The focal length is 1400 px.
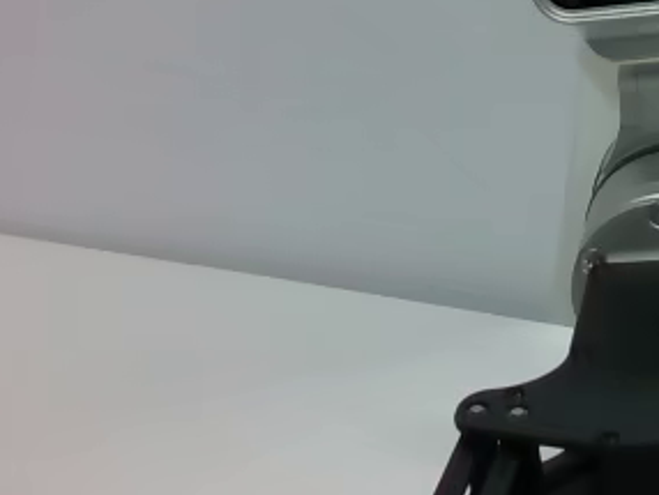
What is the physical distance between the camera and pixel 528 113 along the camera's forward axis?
857 millimetres

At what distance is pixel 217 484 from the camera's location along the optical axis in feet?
1.99

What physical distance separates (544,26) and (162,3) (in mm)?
238

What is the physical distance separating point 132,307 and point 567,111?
285 millimetres

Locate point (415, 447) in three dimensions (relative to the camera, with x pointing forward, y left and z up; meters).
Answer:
(0.659, -0.040, -0.093)

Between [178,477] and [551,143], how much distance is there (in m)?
0.36

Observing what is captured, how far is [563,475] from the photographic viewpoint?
34.0cm

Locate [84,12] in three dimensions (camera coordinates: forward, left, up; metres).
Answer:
(0.892, 0.152, 0.147)

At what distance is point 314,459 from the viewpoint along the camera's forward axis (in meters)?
0.64

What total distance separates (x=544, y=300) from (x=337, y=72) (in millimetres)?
195

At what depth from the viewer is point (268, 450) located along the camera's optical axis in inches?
25.36

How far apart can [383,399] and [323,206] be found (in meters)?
0.21

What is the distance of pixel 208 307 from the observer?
32.89 inches

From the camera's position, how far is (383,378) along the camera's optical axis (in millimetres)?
745

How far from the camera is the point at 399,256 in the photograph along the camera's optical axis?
0.90 m

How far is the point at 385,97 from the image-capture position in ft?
2.86

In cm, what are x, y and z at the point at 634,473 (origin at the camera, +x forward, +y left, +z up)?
(32.4, -7.1, -5.3)
